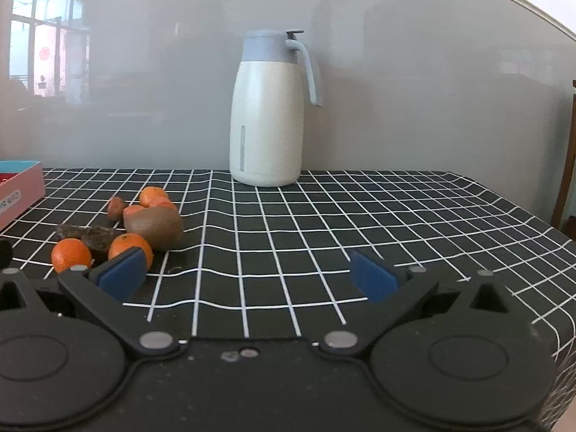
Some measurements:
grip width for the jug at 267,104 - 119 millimeters.
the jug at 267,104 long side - 253 millimeters.
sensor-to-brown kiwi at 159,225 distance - 300 millimeters.
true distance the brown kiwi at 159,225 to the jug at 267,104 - 270 millimeters.
